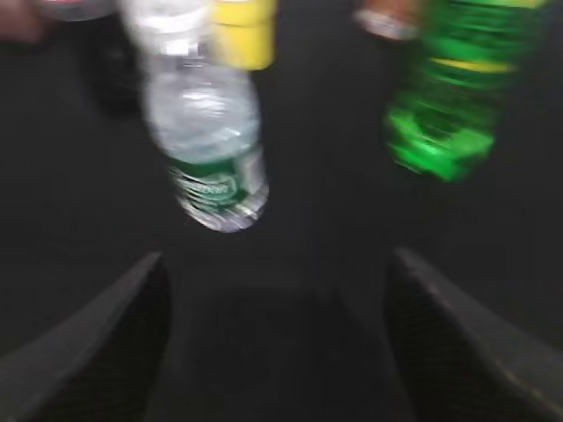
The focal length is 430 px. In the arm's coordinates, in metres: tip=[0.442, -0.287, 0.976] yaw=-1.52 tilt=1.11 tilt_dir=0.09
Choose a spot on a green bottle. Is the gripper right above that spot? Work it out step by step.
Green bottle: pixel (449, 97)
Spot straight below the gripper: (294, 407)
Error right in the image ~ 0.102 m
Error up in the image ~ 0.155 m
Image right, in the arm's axes = (cos(yaw), sin(yaw)) = (cos(-1.52), sin(-1.52)) = (0.051, -0.999)
Image up, in the arm's axes = (-sin(yaw), cos(yaw)) = (0.999, 0.051)
Move = error right * image right + error up * image up = 0.102 * (0.051, -0.999) + 0.155 * (0.999, 0.051) = (0.160, -0.094) m
Goal = tip + move = (0.442, -0.287) + (0.160, -0.094) = (0.602, -0.381) m
Length of the move = sqrt(0.160**2 + (-0.094)**2) = 0.186 m
Lined up (within 0.02 m)? 0.186 >= 0.02, so no
